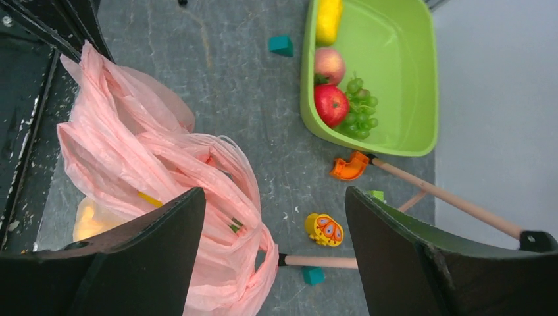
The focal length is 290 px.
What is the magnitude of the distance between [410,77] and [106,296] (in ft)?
2.14

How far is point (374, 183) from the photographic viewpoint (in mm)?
568

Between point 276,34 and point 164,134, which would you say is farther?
point 276,34

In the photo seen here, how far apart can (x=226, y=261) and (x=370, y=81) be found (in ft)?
1.63

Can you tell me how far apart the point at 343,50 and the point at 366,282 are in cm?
54.1

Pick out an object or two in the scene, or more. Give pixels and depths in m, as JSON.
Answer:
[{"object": "bag", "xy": [164, 164], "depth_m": 0.188}, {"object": "yellow butterfly block", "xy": [324, 229], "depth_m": 0.469}]

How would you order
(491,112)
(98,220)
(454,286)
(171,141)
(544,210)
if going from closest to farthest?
(454,286) → (171,141) → (98,220) → (544,210) → (491,112)

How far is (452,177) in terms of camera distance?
0.62 m

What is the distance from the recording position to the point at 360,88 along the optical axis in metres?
0.48

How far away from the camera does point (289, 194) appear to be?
0.49 meters

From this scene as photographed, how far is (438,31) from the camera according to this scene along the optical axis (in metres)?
0.71

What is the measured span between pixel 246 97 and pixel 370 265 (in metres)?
0.41

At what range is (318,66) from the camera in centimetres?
46.6

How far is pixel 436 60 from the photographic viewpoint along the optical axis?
1.840ft

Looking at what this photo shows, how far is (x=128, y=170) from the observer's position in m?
0.17

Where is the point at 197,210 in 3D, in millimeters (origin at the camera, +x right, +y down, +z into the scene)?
(-37, 24, 131)

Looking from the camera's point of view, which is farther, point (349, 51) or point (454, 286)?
point (349, 51)

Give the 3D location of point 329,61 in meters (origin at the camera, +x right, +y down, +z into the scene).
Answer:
(0.086, -0.160, 0.465)
